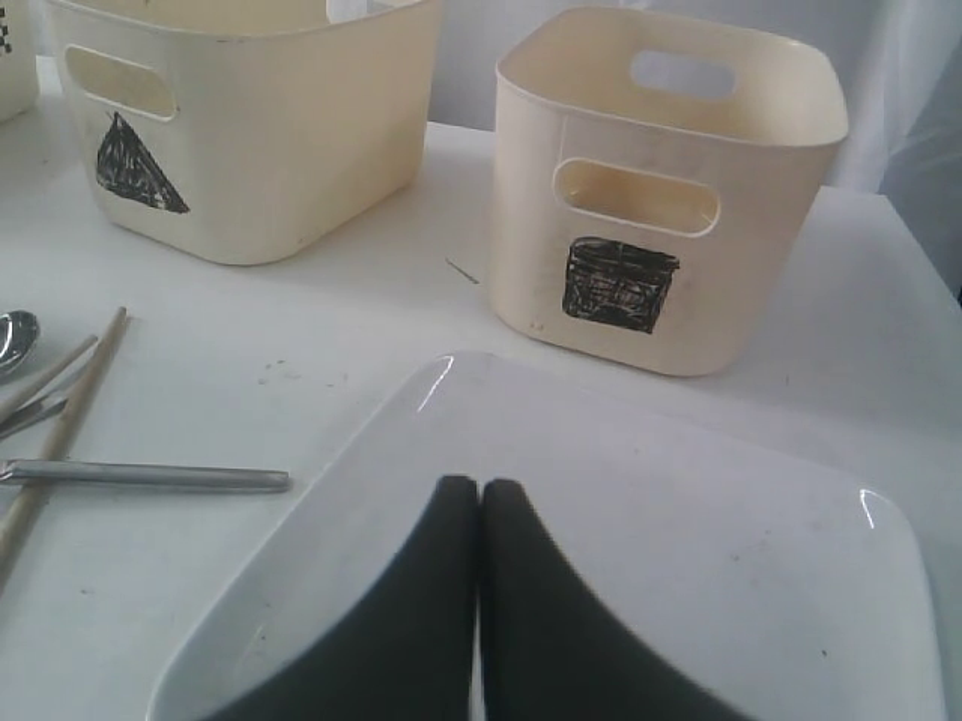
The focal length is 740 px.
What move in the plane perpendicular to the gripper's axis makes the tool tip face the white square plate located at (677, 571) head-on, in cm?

8.5 to the right, 13.2 down

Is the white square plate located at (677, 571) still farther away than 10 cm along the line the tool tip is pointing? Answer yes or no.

yes

